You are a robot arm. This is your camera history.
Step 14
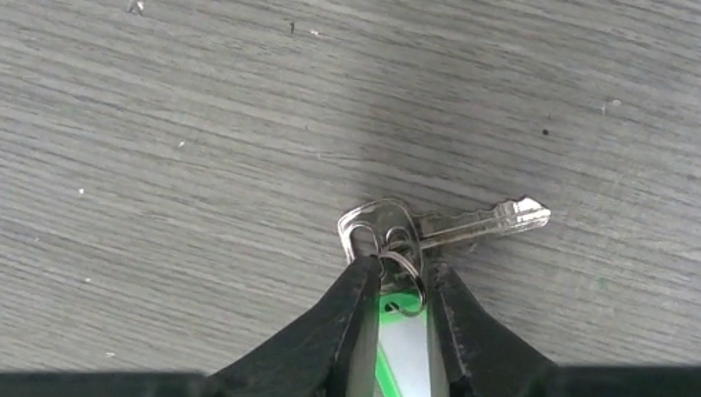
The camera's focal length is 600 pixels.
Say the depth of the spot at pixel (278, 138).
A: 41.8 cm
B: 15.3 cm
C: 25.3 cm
B
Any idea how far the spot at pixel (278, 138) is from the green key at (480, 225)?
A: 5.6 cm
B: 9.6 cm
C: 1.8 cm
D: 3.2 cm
A
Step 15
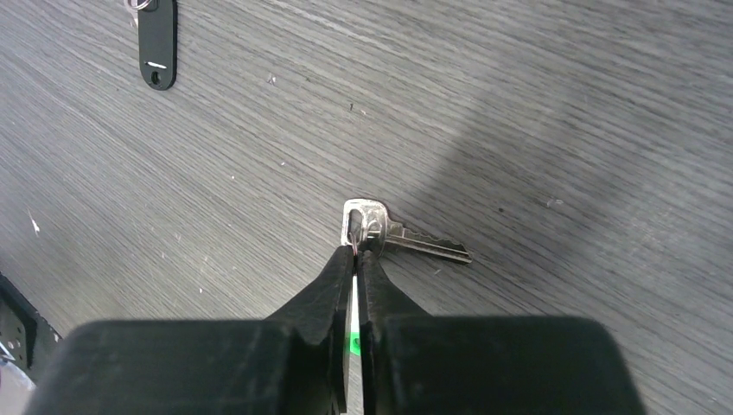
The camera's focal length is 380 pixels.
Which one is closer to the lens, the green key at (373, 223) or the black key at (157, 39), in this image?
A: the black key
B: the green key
B
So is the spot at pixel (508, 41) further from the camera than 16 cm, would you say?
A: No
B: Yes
A
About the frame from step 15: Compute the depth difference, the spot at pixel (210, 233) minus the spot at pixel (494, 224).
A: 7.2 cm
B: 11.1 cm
A
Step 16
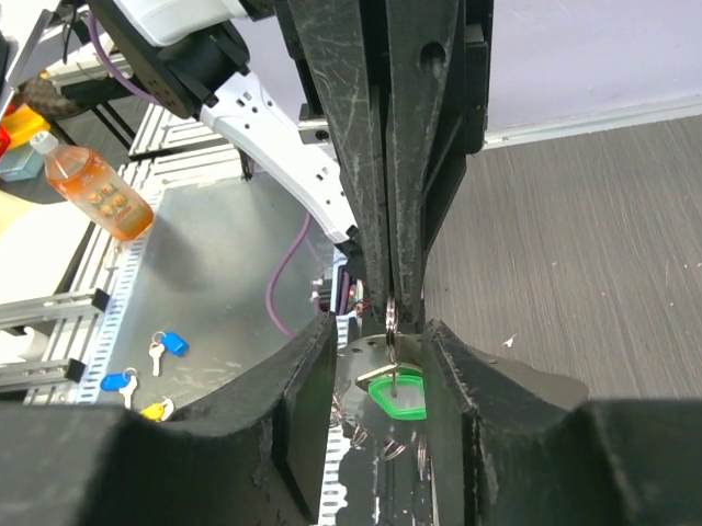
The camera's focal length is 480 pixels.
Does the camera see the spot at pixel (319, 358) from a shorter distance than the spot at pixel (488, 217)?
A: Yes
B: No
A
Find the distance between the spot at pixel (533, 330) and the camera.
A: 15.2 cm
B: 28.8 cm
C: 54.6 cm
C
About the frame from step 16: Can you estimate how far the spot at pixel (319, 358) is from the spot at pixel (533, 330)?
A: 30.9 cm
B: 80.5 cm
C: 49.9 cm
C
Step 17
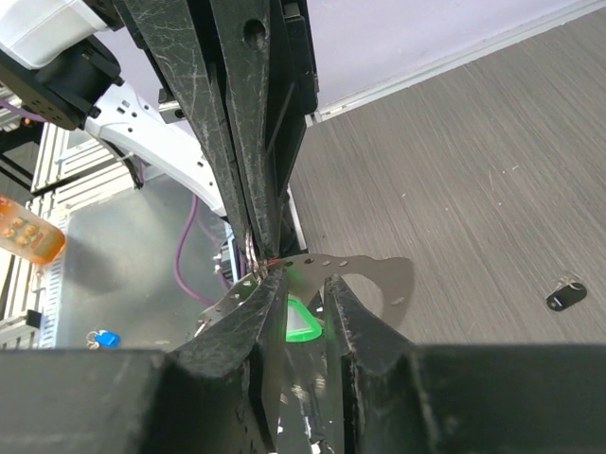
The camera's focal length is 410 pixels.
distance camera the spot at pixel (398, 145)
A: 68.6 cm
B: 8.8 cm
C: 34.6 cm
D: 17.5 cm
A
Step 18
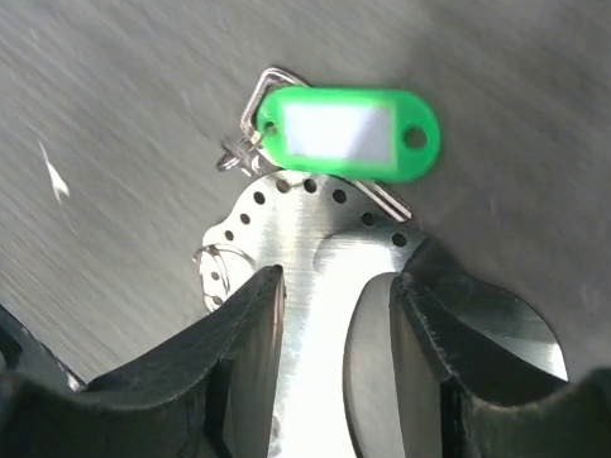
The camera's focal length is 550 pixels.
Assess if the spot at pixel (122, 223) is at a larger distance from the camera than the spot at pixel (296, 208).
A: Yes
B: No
A
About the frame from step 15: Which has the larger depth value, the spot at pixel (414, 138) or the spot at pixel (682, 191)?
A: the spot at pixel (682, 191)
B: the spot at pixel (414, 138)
B
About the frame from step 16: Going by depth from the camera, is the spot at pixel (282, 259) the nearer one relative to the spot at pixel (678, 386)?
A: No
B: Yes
A
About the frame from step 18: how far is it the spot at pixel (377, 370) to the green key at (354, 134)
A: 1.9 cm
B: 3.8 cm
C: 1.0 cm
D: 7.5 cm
D
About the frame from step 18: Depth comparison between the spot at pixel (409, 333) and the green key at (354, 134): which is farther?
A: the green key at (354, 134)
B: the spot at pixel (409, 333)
A
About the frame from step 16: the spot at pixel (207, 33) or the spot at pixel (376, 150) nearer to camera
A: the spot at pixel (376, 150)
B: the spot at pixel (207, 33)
A
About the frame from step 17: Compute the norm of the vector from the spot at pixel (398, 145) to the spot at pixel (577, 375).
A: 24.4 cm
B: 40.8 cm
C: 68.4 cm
C
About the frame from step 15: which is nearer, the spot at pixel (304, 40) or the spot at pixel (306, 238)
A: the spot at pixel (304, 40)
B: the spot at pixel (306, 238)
A
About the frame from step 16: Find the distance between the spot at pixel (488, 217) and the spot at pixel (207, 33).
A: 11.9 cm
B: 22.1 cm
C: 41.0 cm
C
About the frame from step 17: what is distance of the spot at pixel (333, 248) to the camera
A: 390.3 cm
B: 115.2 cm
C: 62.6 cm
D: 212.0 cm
C
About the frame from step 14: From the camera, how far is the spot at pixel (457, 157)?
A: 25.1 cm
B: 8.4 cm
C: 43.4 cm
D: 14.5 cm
D
